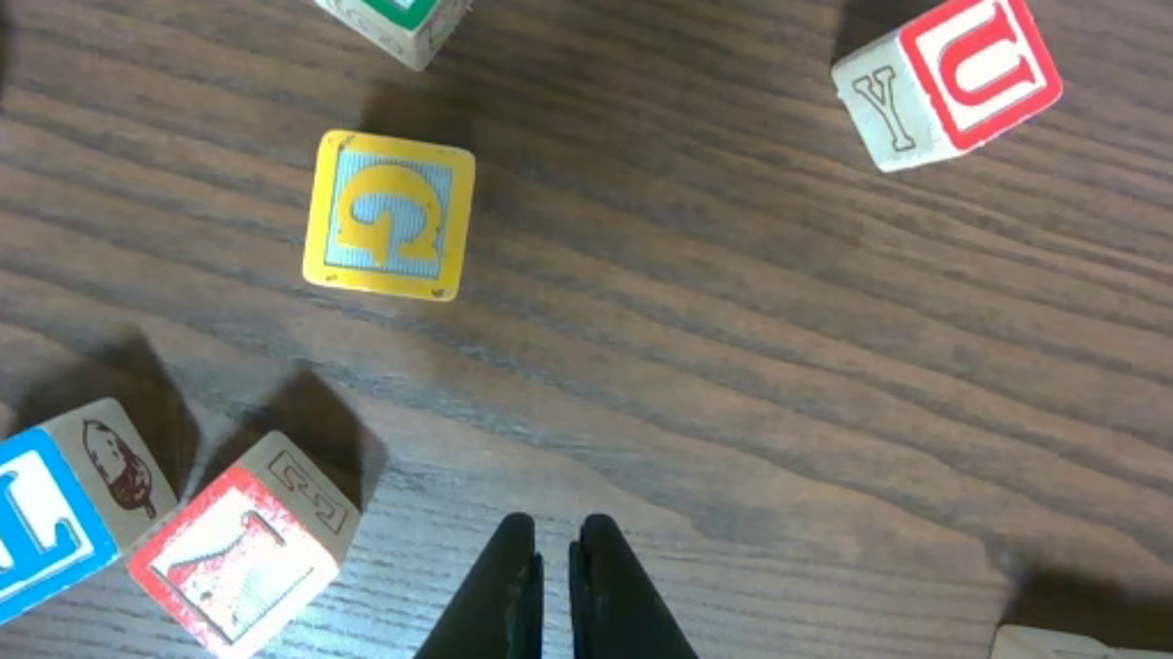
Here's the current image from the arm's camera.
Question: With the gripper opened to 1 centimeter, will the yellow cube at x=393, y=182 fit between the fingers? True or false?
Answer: False

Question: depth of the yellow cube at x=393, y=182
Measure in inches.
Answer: 5.7 inches

